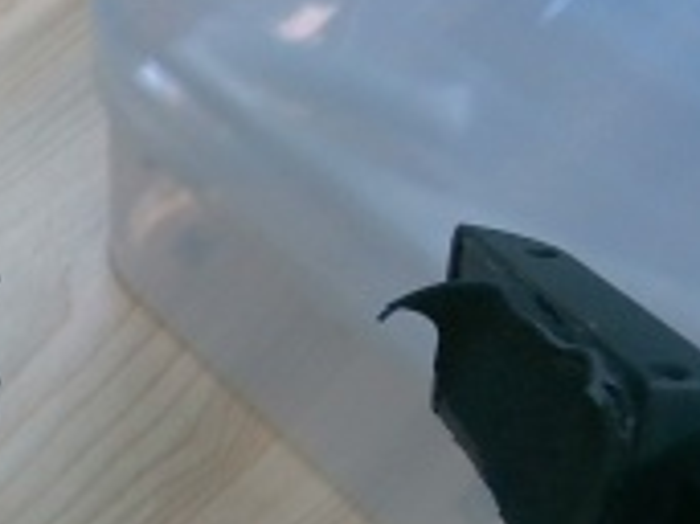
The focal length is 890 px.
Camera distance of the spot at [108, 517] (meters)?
0.243 meters
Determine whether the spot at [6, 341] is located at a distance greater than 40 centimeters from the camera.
No
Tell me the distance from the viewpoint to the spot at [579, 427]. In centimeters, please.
8.8 centimeters
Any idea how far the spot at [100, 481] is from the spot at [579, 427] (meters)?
0.191 meters
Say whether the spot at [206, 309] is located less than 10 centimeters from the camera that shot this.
No
